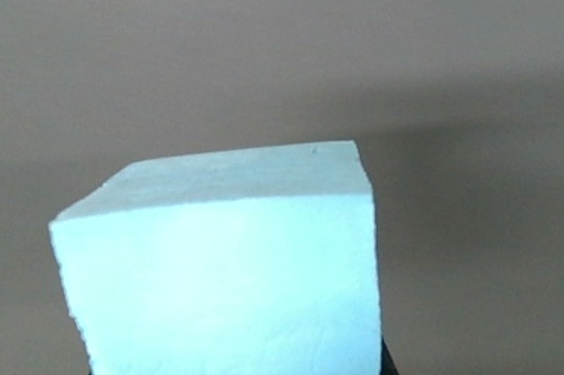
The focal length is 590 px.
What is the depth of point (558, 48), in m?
0.328
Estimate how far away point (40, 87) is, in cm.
34.8
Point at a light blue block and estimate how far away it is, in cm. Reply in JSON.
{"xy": [220, 272], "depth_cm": 11.7}
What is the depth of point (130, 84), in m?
0.345
